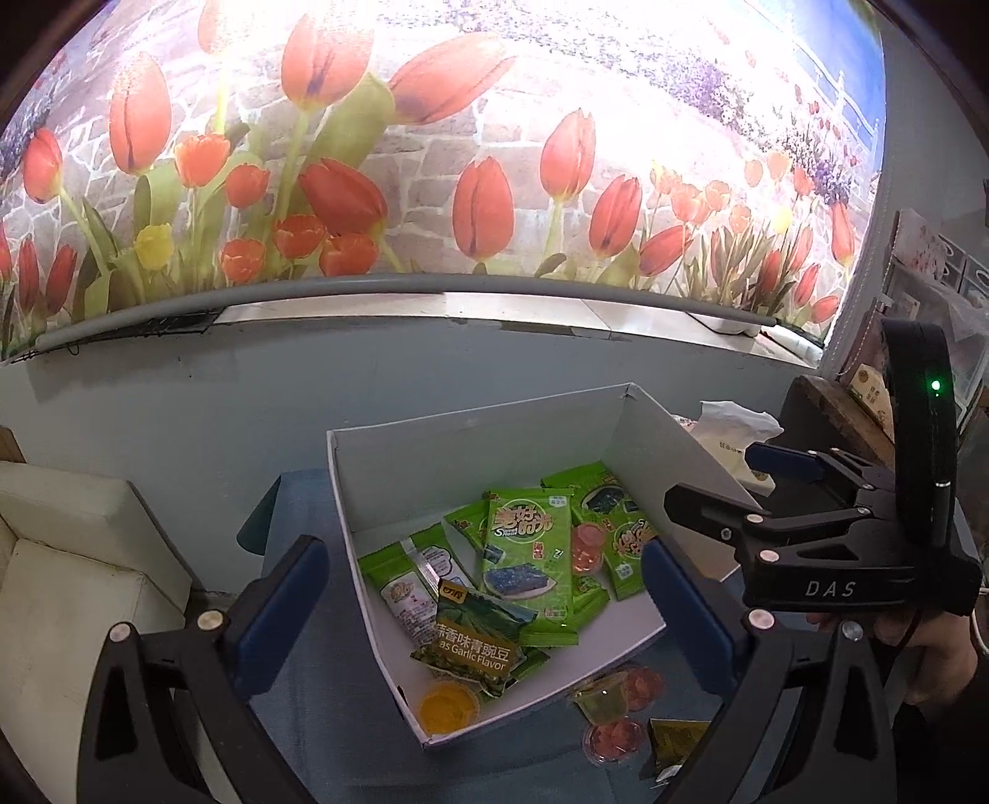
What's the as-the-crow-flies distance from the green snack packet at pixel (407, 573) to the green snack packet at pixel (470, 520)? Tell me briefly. Approximately 3.0 inches.
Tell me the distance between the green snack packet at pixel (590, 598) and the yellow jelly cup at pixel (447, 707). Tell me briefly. I get 5.7 inches.
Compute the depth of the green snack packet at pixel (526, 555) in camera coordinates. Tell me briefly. Around 11.2 inches.
